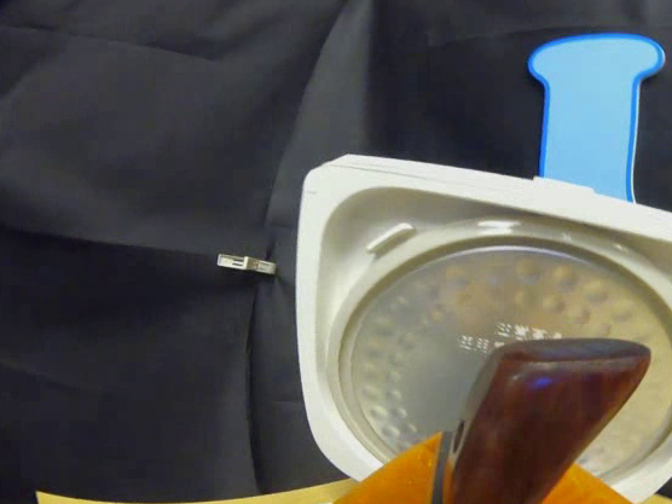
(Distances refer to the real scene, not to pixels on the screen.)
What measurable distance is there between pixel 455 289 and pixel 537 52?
15.12 inches

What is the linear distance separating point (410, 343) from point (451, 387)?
0.105ft

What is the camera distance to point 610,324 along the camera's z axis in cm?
12.9

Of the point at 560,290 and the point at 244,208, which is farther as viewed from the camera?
the point at 244,208

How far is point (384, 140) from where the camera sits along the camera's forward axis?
0.61 m

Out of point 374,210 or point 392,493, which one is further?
point 374,210

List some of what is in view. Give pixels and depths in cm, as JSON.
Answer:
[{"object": "wooden spoon", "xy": [526, 426], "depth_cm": 5.4}]

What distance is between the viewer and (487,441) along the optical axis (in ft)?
0.20

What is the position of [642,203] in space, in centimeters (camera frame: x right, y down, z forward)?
(27.4, -5.6, 27.1)

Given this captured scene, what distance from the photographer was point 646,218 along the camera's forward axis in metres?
0.11

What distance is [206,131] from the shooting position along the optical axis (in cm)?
67.5

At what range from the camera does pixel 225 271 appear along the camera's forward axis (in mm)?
732

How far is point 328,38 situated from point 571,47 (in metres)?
0.53

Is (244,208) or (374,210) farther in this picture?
(244,208)

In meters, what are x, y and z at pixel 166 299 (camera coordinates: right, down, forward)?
(-0.354, 0.099, 0.733)

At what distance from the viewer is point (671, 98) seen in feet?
0.75

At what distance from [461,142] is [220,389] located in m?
0.70

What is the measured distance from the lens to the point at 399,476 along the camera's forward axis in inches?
3.96
